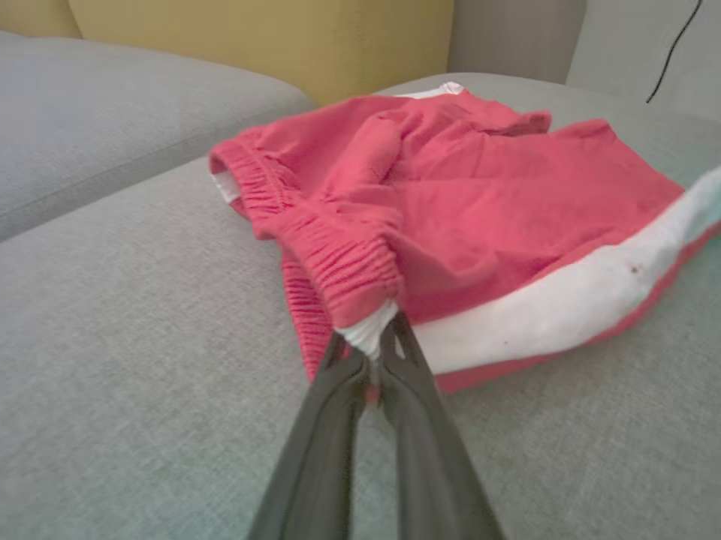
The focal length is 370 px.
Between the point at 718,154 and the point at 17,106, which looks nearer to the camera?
the point at 718,154

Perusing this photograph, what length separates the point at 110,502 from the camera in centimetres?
10.8

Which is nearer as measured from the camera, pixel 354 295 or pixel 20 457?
pixel 354 295

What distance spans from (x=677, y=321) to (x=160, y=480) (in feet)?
0.730

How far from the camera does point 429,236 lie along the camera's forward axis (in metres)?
0.180

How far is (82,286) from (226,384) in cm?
10.6

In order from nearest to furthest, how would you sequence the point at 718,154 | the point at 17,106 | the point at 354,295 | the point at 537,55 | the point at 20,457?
the point at 354,295 → the point at 20,457 → the point at 718,154 → the point at 17,106 → the point at 537,55

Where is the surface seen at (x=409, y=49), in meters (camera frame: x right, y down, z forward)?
(0.086, -0.384, 0.643)

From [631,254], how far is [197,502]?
0.178m

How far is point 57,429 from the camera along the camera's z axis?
125 mm

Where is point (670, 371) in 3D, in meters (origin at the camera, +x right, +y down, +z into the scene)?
(0.129, 0.042, 0.143)

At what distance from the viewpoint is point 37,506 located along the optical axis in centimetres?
10.7

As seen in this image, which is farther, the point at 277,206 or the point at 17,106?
the point at 17,106

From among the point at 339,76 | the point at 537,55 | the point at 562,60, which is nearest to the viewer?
the point at 339,76

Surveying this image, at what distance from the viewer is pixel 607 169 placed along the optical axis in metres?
0.248

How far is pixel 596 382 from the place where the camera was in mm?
138

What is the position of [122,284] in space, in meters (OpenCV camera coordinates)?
(-0.118, 0.007, 0.183)

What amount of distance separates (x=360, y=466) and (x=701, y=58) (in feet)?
3.358

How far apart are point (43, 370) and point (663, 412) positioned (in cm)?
24.4

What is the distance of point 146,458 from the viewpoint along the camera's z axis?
11.7 centimetres

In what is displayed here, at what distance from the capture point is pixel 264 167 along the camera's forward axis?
17.8 cm

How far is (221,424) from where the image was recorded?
4.93 inches

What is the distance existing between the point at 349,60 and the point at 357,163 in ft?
1.577
